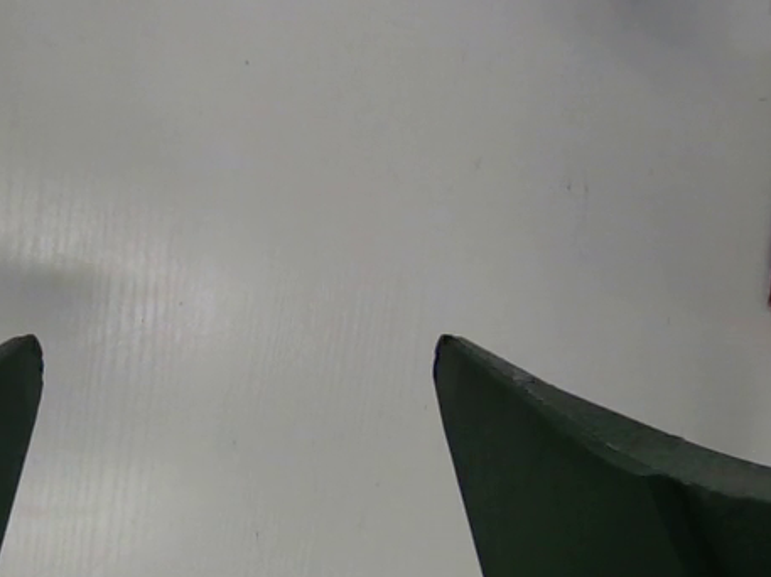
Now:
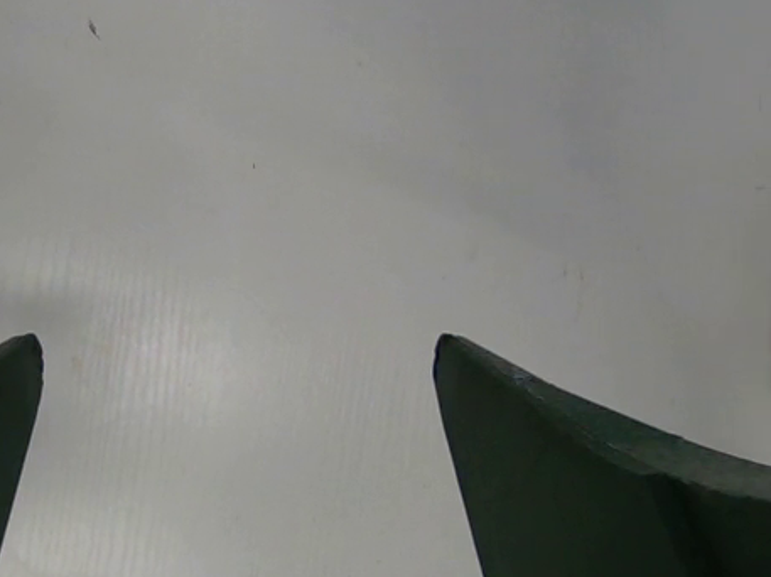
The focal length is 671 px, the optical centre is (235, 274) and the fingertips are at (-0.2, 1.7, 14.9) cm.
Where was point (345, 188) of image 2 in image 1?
[344, 92]
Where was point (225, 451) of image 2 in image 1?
[220, 374]
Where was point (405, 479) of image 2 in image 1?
[405, 401]
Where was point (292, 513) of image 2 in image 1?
[290, 437]
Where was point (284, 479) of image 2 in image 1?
[281, 403]
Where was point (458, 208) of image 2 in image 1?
[463, 116]
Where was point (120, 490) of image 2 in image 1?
[110, 419]
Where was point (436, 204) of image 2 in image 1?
[441, 112]
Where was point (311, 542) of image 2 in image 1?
[309, 466]
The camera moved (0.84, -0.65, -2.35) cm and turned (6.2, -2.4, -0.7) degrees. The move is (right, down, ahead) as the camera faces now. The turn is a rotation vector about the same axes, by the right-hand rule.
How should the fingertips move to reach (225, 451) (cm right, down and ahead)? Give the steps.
In image 1: (220, 374)
Lens distortion: small
With the camera's turn undone = (220, 374) rotated by (-6.2, 2.4, 0.7) degrees = (246, 450)
Disparity in x = 246 - 225 = 21 px
Pixels from centre = 246 - 235 = 11 px
Depth = (focal length × move right - pixels from centre × move ahead) / disparity = (671 × 0.84 - 11 × (-2.35)) / 21 = (563.64 - (-25.85)) / 21 = 589.49 / 21 = 28.1 cm
Right of the camera = (x - centre x) × depth / focal length = (225 - 235) × 28.1 / 671 = -0.4 cm
Down from the camera = (y - centre y) × depth / focal length = (451 - 274) × 28.1 / 671 = 7.4 cm
From the fingertips = (right, down, depth) - fingertips = (-0.4, 7.4, 28.1) - (-0.2, 1.7, 14.9) = (-0.2, 5.7, 13.2) cm
Between the fingers? no
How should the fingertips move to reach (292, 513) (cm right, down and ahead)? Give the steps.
In image 1: (290, 437)
Lens distortion: small
With the camera's turn undone = (290, 437) rotated by (-6.2, 2.4, 0.7) degrees = (318, 518)
Disparity in x = 318 - 292 = 26 px
Pixels from centre = 318 - 235 = 83 px
Depth = (focal length × move right - pixels from centre × move ahead) / disparity = (671 × 0.84 - 83 × (-2.35)) / 26 = (563.64 - (-195.05)) / 26 = 758.69 / 26 = 29.2 cm
Right of the camera = (x - centre x) × depth / focal length = (292 - 235) × 29.2 / 671 = 2.5 cm
Down from the camera = (y - centre y) × depth / focal length = (513 - 274) × 29.2 / 671 = 10.4 cm
From the fingertips = (right, down, depth) - fingertips = (2.5, 10.4, 29.2) - (-0.2, 1.7, 14.9) = (2.7, 8.7, 14.3) cm
Between the fingers? no
